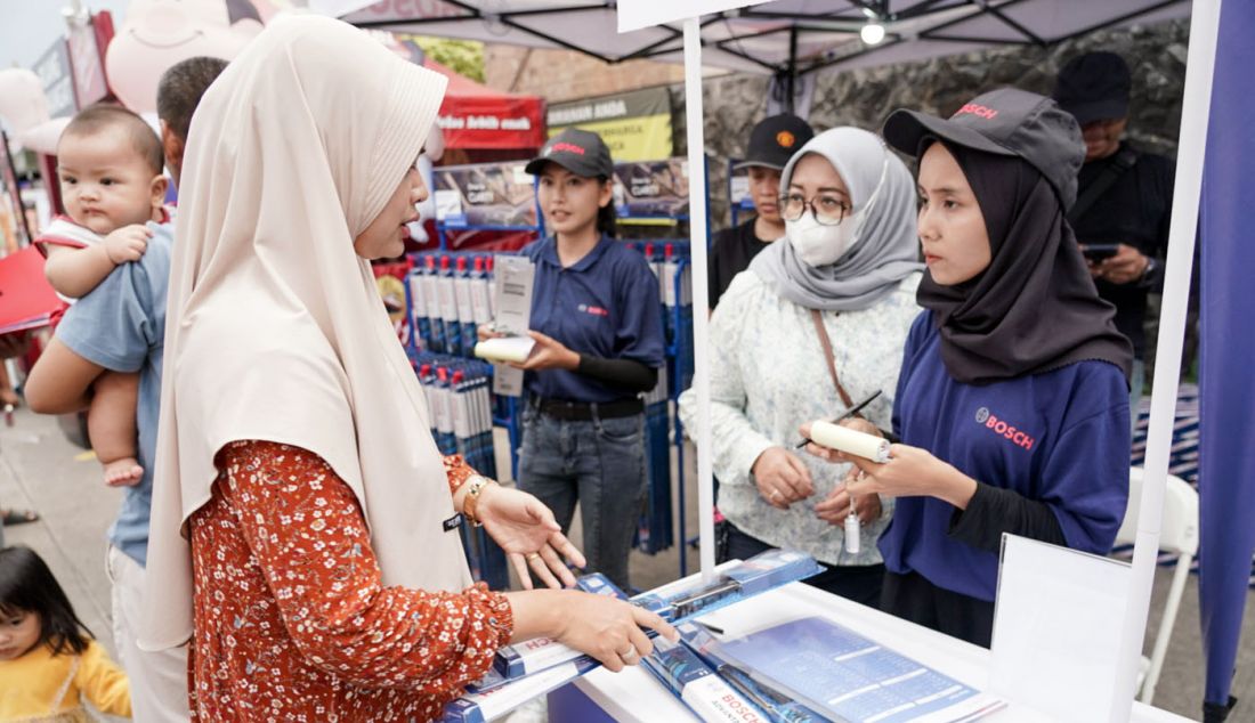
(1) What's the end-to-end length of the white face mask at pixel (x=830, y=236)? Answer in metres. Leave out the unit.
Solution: 0.17
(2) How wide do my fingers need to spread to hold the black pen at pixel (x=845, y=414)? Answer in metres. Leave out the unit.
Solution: 0.01
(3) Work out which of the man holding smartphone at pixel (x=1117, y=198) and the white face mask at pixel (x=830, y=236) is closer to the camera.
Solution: white face mask
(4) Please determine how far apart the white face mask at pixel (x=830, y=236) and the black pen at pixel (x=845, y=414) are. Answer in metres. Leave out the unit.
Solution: 0.27
